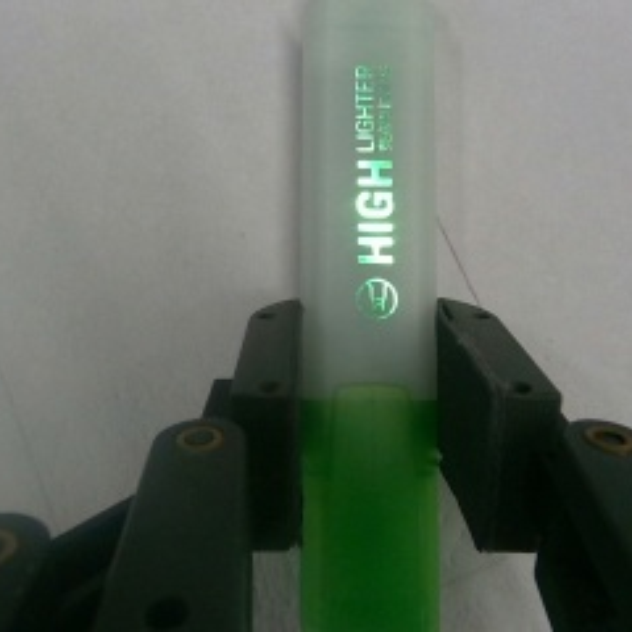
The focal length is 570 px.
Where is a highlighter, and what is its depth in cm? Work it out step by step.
Position in the image: (367, 222)
Edges: (304, 316), (433, 316)
Size in pixels = 433 - 304 = 129 px
Real size: about 1.9 cm
Distance from the camera = focal length * real size / size in pixels = 570 * 1.9 / 129 = 8.4 cm
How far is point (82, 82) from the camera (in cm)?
11.8
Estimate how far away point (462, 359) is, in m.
0.078
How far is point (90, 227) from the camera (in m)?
0.115
